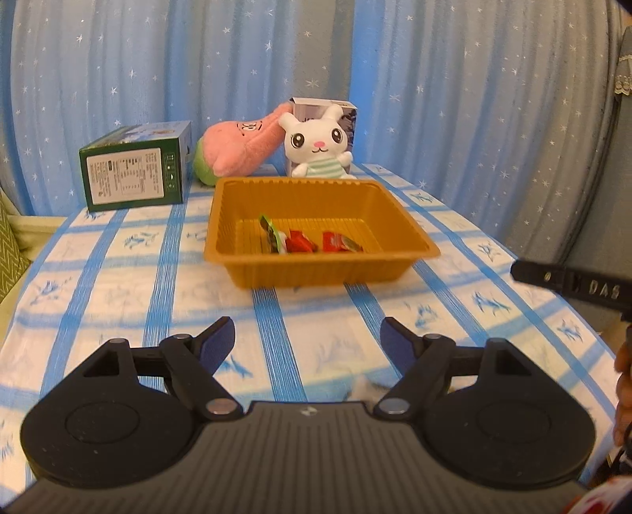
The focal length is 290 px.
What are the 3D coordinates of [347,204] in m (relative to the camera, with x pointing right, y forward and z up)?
(0.067, 0.501, 0.079)

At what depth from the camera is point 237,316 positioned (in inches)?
12.28

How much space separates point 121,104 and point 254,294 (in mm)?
803

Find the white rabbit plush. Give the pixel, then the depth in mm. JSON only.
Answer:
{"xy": [316, 148], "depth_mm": 536}

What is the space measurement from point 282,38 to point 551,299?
885 millimetres

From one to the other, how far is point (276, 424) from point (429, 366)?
0.154ft

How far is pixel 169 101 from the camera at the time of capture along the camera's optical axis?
2.463 feet

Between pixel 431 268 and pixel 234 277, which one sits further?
pixel 431 268

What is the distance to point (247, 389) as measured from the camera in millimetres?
237

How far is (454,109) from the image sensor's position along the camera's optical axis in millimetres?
772

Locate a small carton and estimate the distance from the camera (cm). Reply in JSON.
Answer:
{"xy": [316, 106], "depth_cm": 56.6}

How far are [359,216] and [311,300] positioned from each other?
22.3cm

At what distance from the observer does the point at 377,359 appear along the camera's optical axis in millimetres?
280

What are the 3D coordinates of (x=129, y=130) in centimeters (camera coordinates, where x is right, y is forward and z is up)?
(-42.1, 56.0, 28.2)

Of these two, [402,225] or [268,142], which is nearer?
[402,225]

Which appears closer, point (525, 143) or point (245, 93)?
point (245, 93)

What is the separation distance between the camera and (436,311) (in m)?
0.343

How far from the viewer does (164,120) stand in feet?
2.515

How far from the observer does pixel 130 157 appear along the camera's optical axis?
445mm
